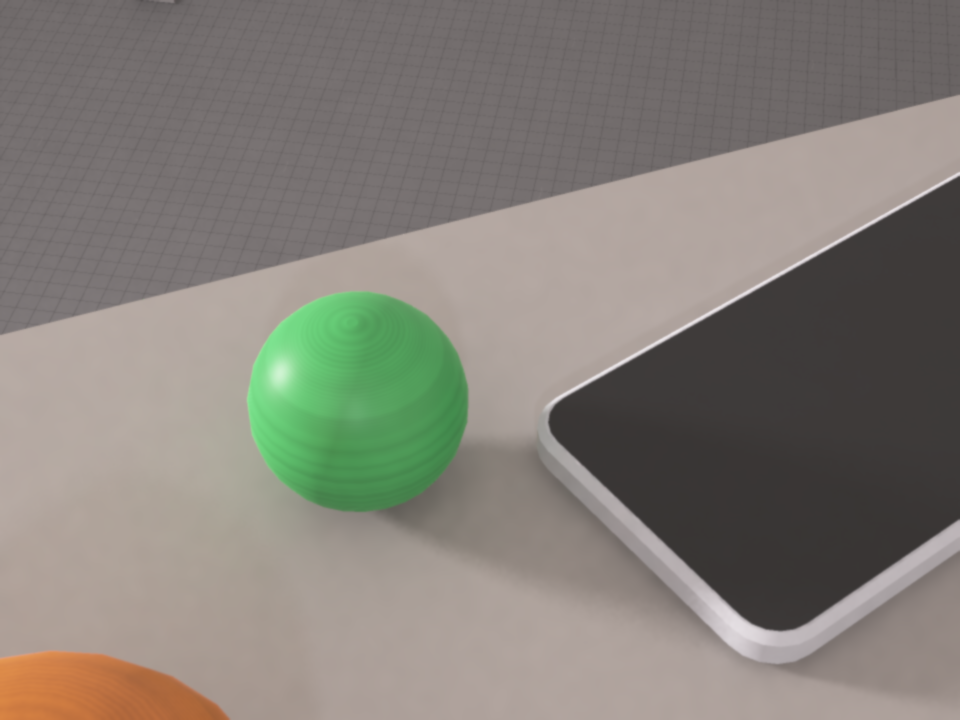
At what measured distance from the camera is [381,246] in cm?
36.8

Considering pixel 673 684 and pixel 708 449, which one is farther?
pixel 708 449

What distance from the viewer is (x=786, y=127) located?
209.4 centimetres

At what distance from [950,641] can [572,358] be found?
0.09 meters

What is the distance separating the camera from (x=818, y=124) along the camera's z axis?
6.883ft

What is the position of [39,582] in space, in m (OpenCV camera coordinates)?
(-0.079, 0.040, 0.305)

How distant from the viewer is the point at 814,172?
385mm

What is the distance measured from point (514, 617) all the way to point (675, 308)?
8.6 cm

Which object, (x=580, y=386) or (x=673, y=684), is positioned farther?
(x=580, y=386)

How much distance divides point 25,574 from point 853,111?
192.1 cm

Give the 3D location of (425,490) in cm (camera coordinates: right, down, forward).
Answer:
(-1.0, 2.4, 32.0)

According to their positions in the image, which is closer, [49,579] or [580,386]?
[49,579]

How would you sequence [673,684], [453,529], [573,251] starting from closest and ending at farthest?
[673,684], [453,529], [573,251]

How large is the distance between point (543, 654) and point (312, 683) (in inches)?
1.57

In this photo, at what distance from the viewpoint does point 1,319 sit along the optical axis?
186.4cm

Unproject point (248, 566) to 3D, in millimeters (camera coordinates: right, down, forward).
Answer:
(-42, 37, 308)

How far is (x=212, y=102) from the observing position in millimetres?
2137

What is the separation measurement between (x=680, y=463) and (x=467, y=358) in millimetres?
54

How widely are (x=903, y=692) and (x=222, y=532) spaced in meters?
0.12

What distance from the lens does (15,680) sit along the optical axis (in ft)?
0.73

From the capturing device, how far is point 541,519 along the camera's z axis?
31.5 cm

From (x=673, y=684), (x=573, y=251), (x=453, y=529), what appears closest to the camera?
(x=673, y=684)

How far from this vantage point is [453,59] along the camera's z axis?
86.54 inches
